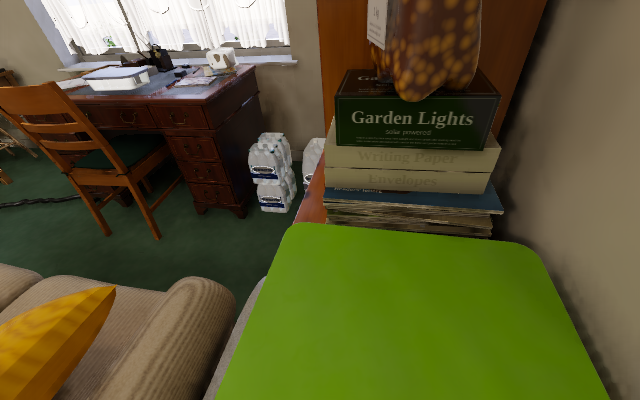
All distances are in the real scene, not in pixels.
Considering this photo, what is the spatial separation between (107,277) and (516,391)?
5.974 feet

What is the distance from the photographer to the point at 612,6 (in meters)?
0.333

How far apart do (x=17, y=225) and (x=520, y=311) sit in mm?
2799

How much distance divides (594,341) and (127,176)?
175.0 centimetres

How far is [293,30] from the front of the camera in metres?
1.666

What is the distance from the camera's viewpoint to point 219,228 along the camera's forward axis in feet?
5.598

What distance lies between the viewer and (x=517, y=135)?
1.788 ft

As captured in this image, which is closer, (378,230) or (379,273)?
(379,273)

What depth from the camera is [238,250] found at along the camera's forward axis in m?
1.554

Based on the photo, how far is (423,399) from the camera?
0.261 m

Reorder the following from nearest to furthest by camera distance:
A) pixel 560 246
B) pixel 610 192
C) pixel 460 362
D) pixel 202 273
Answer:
1. pixel 460 362
2. pixel 610 192
3. pixel 560 246
4. pixel 202 273

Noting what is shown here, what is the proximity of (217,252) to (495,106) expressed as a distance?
150.5 cm

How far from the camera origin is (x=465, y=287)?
347 mm

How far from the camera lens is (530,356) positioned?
28.2cm

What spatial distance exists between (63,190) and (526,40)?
9.730 feet

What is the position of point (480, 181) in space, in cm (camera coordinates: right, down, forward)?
(26.2, -3.0, 44.6)

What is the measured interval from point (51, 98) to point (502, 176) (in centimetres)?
162.1

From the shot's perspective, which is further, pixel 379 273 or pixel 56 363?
pixel 56 363

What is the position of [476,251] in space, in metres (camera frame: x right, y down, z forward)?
(0.223, 0.073, 0.389)

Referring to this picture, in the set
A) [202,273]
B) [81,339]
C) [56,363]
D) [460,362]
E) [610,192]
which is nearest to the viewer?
[460,362]

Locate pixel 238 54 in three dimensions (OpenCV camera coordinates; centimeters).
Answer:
(-58.9, -105.2, 197.4)

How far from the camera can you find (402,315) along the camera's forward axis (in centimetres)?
32.5

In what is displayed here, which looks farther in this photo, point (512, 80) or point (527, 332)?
point (512, 80)
